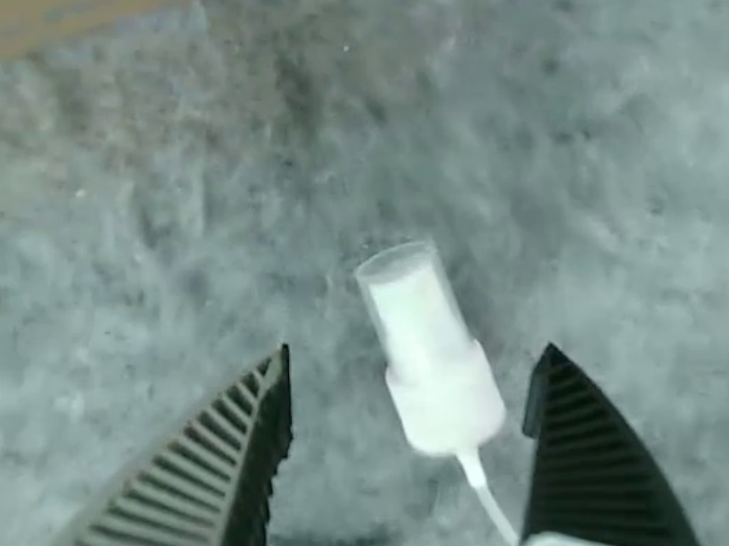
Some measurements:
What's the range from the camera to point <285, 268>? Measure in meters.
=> 0.152 meters
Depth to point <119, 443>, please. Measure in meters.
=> 0.155 meters
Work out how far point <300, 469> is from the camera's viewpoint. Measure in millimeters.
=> 162 millimeters
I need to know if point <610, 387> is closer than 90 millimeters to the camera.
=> No
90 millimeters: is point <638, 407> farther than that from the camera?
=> Yes
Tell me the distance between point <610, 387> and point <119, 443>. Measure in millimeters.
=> 129 millimeters
